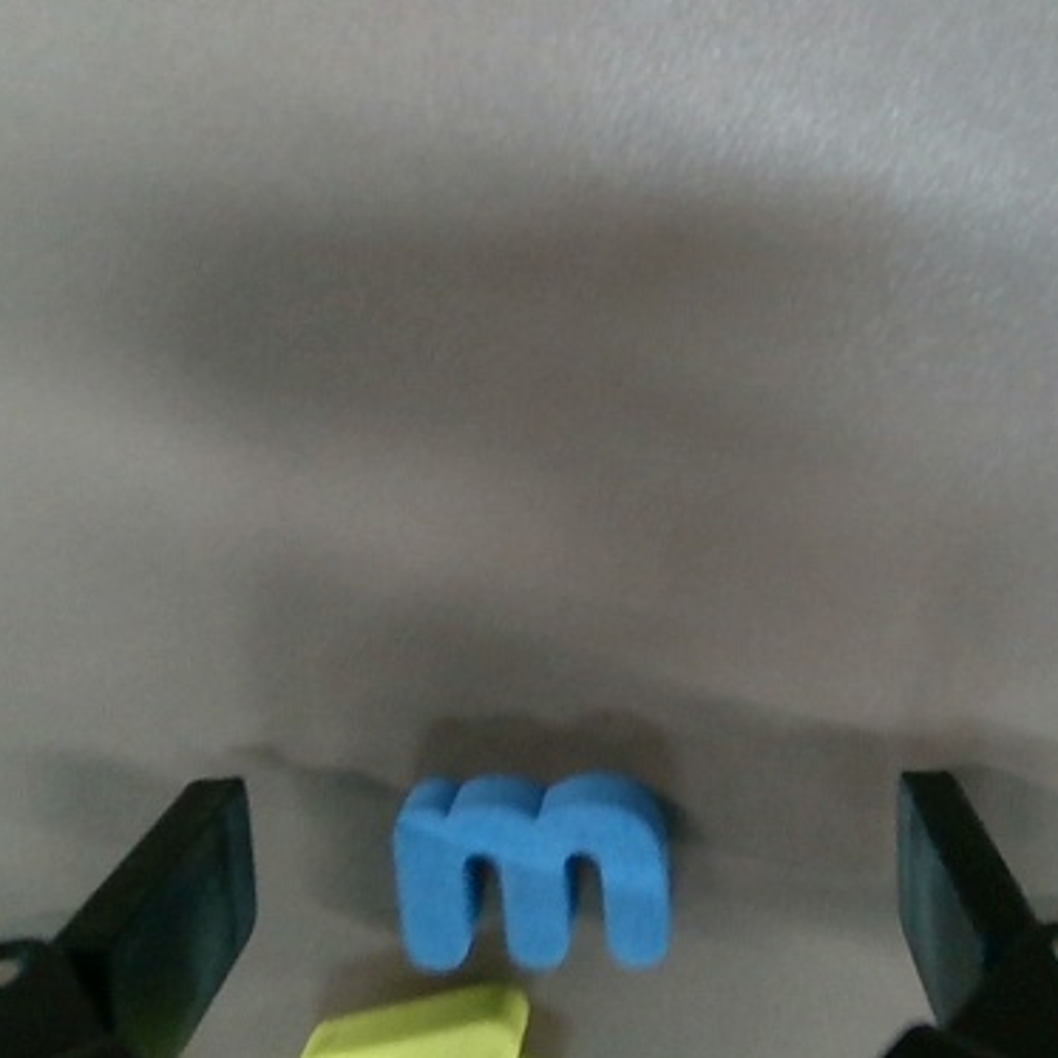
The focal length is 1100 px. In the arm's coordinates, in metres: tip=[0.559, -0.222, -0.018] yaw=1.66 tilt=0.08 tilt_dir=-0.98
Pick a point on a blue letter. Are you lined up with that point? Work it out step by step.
Blue letter: at (534, 863)
Spot straight below the gripper: (577, 792)
Offset right in the picture: about -0.004 m
Offset up in the picture: about 0.000 m
Picture right, in the arm's axes = (cos(yaw), sin(yaw)) = (cos(1.66), sin(1.66)) = (-0.089, 0.996)
Picture up, in the arm's axes = (-sin(yaw), cos(yaw)) = (-0.996, -0.089)
Move = offset right * picture right + offset up * picture up = -0.004 * (-0.089, 0.996) + 0.000 * (-0.996, -0.089) = (0.000, -0.004) m
Goal = tip + move = (0.559, -0.222) + (0.000, -0.004) = (0.559, -0.226) m
Length of the move = sqrt(0.000^2 + (-0.004)^2) = 0.004 m
Lined up (within 0.02 m)? 0.004 < 0.02, so yes
